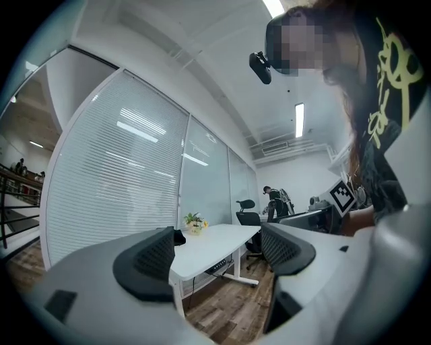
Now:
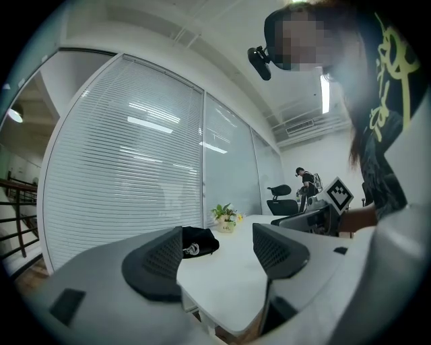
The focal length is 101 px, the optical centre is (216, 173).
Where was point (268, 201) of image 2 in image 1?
[236, 213]
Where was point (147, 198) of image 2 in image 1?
[134, 203]
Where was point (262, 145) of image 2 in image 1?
[238, 162]
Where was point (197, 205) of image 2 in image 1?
[173, 212]
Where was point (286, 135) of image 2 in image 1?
[262, 154]
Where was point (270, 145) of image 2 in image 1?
[246, 163]
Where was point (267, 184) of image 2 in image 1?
[238, 198]
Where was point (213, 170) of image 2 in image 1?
[189, 184]
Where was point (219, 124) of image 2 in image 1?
[198, 144]
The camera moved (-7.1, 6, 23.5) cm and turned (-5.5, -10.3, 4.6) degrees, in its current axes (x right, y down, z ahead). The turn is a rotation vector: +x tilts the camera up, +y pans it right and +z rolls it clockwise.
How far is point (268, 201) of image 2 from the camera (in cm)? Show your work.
In image 1: (236, 213)
Lens distortion: too large to triangulate
Estimated depth ≈ 136.7 cm
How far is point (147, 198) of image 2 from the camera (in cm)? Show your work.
In image 1: (134, 203)
Lens distortion: too large to triangulate
Estimated depth ≈ 54.7 cm
